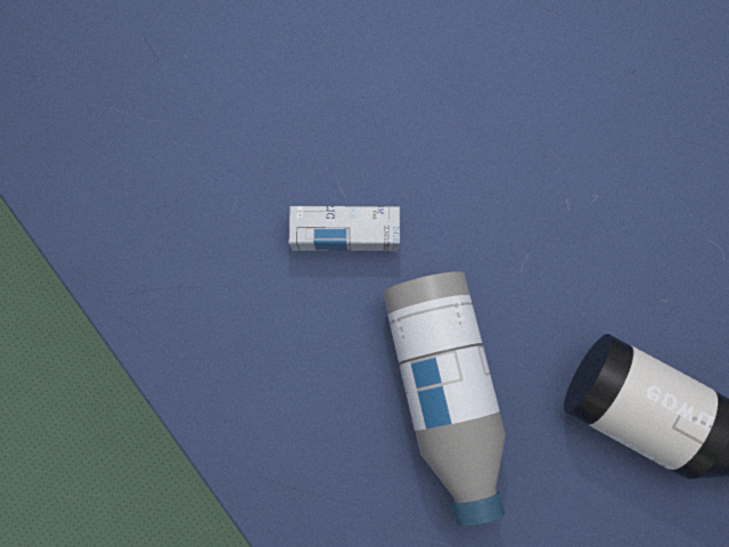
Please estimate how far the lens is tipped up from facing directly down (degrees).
roughly 10°
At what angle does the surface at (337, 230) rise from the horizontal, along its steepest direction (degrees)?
roughly 0°
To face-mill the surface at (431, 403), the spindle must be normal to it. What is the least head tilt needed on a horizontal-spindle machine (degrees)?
roughly 55°
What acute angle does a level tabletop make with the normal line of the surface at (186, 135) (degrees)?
roughly 90°
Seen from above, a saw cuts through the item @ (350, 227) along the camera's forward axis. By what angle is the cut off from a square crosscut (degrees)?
roughly 0°
